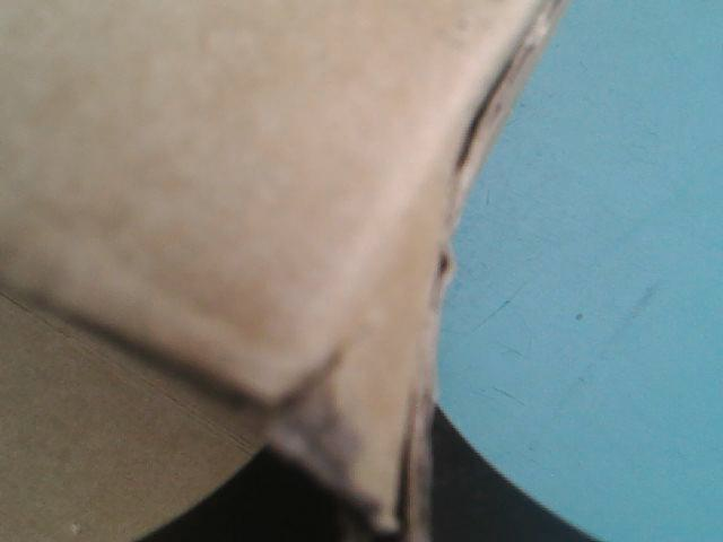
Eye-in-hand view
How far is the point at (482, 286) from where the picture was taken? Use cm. 28.9 centimeters
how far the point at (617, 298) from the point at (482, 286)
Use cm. 7.0 centimeters
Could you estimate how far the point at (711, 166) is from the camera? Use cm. 30.0 centimeters
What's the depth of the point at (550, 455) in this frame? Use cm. 28.3 centimeters
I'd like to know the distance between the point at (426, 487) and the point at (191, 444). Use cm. 22.0 centimeters
